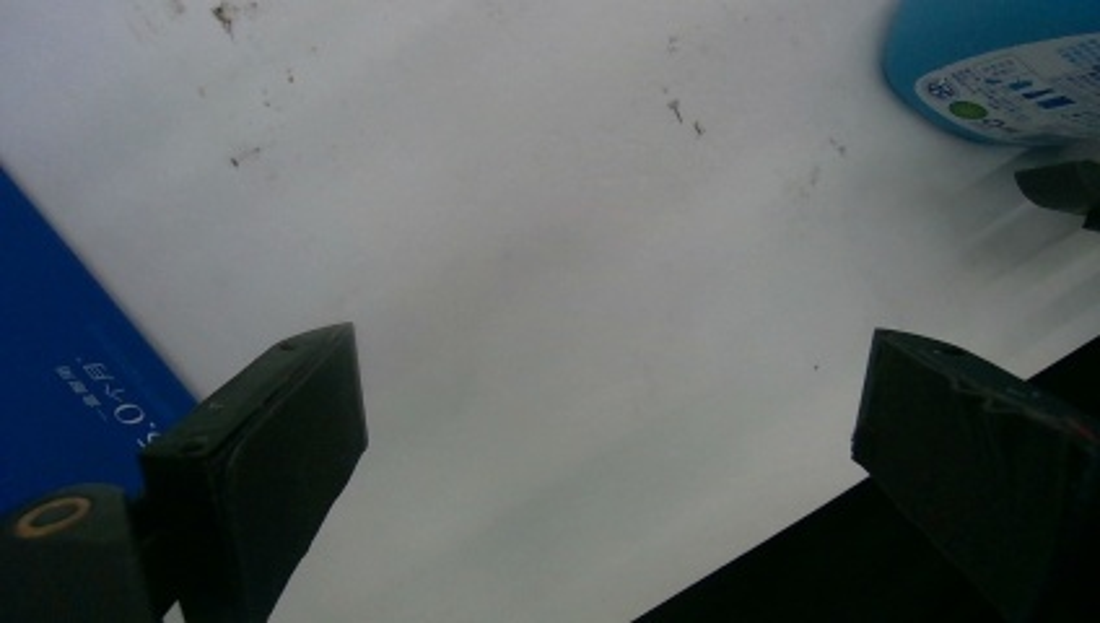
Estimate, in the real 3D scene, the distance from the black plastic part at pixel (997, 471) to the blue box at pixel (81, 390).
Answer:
22.5 cm
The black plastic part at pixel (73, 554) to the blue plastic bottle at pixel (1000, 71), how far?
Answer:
22.0 cm
